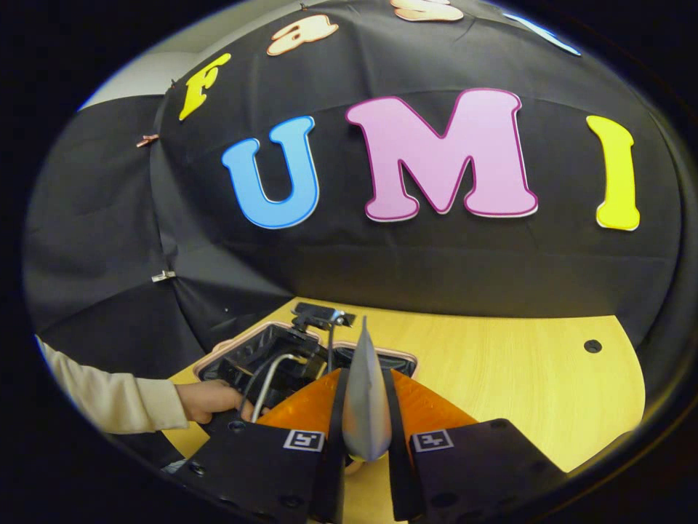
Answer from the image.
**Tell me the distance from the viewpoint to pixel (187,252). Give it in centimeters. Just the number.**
72.5

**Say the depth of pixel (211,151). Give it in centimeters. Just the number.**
58.7

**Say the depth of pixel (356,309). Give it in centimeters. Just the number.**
72.7

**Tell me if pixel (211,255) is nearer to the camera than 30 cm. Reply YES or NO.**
NO

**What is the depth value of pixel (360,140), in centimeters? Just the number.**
42.4

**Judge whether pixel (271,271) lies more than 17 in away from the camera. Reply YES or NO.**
YES

